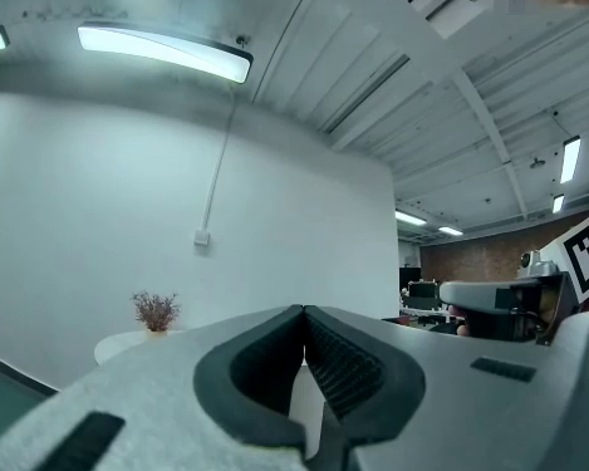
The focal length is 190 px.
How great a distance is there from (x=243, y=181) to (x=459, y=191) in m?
3.675

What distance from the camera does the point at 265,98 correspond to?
1478mm

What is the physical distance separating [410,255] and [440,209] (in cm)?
150.7

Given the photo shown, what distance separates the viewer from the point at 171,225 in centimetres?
112.5

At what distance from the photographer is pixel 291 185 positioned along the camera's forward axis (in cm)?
156.1

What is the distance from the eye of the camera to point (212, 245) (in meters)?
1.225

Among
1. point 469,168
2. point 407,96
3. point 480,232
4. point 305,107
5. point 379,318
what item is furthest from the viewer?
point 480,232

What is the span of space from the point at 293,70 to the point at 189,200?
127.9cm

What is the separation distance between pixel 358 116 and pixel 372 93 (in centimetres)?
29.4

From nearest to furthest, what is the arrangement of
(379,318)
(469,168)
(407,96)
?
(407,96) → (379,318) → (469,168)

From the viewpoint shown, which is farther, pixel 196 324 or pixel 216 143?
pixel 216 143

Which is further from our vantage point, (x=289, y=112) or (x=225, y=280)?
(x=289, y=112)

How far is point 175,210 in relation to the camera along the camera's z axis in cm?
114.6

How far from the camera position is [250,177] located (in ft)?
4.623

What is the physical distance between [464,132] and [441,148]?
0.369m

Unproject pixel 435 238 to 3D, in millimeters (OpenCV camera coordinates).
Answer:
(3962, 156, 4591)

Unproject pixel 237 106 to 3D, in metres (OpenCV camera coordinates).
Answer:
(-0.531, -1.164, 1.455)

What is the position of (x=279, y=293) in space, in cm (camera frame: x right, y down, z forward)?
(-11.1, 42.4, 137.3)

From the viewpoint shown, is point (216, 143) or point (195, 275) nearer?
point (195, 275)

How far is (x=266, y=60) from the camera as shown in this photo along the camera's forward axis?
1093mm

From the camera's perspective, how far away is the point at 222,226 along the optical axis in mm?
1271

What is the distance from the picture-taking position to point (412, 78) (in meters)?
0.986

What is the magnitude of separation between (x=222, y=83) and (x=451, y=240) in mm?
5982
